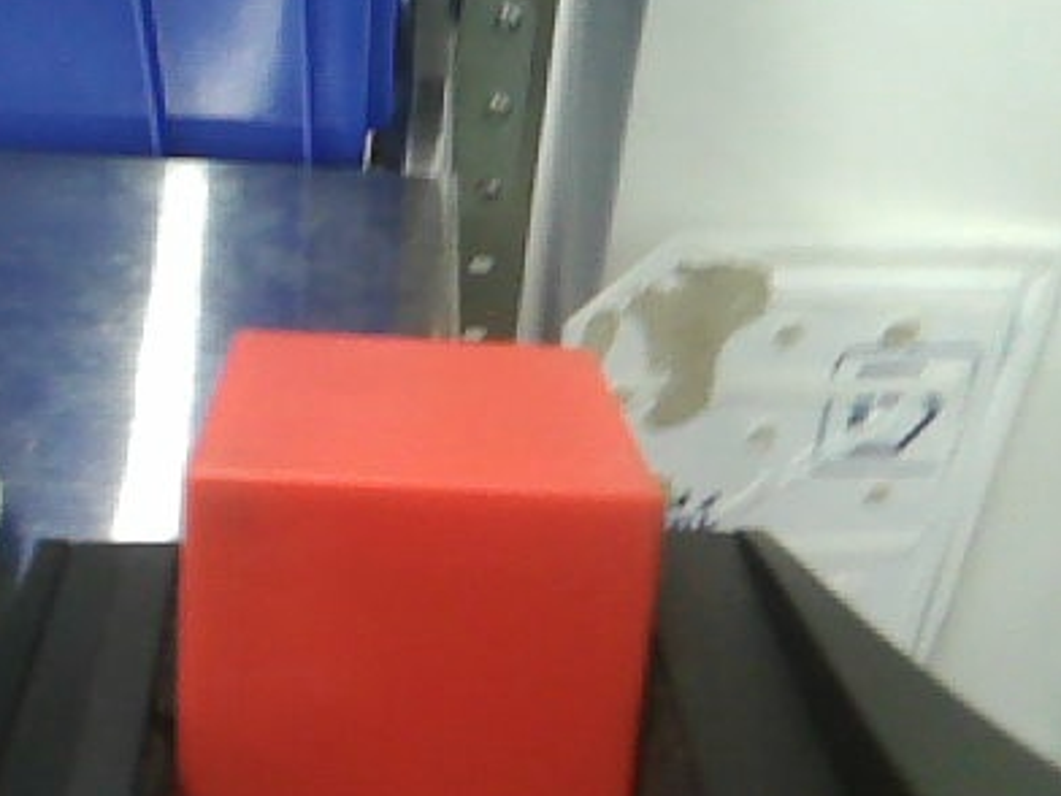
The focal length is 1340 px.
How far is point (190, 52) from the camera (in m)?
0.53
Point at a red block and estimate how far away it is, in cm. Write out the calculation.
Pixel: (420, 545)
Endpoints: (183, 604), (651, 627)
Size in pixels = sqrt((651 - 183)**2 + (627 - 604)**2) = 469 px
Real size ~ 3.2 cm
Distance from the camera = focal length * real size / size in pixels = 1340 * 3.2 / 469 = 9.1 cm
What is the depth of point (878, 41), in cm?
73.3
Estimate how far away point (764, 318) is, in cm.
84.3
